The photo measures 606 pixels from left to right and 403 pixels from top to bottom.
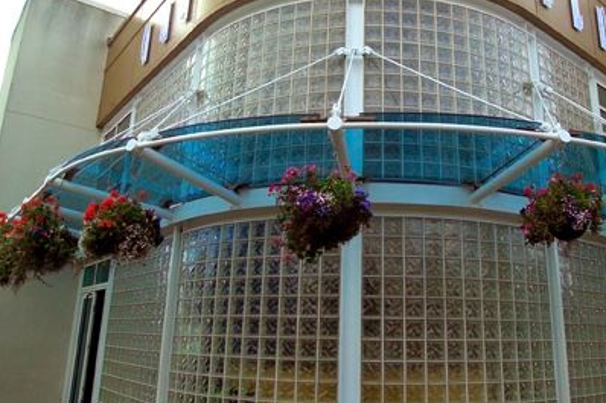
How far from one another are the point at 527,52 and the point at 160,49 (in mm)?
6510

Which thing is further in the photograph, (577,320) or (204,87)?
(204,87)

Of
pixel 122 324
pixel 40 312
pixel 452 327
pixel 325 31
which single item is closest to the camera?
pixel 452 327

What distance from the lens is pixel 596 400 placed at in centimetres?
673

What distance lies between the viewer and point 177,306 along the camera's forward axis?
23.9 ft

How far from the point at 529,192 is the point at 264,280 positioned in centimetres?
327

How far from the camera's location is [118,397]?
8.34m

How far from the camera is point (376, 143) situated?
623cm

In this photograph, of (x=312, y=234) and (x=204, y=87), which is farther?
(x=204, y=87)

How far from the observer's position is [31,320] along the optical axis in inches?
432

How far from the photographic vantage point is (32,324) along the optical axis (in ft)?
36.0

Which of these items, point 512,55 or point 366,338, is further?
point 512,55

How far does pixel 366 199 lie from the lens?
5181 mm

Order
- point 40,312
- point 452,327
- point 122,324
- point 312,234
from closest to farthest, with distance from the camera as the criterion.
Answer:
point 312,234 < point 452,327 < point 122,324 < point 40,312

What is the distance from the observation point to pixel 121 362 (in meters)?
8.54

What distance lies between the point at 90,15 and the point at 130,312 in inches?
316

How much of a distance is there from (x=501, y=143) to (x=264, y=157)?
283cm

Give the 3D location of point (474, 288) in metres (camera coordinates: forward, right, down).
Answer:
(6.13, 2.07, 1.04)

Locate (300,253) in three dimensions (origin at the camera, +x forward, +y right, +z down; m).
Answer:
(5.20, 0.00, 0.50)

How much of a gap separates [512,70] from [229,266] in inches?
191

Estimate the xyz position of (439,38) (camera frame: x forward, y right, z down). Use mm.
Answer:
(7007, 1912, -2276)

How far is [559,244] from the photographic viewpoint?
21.7ft

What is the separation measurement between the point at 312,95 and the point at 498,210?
2.87 m
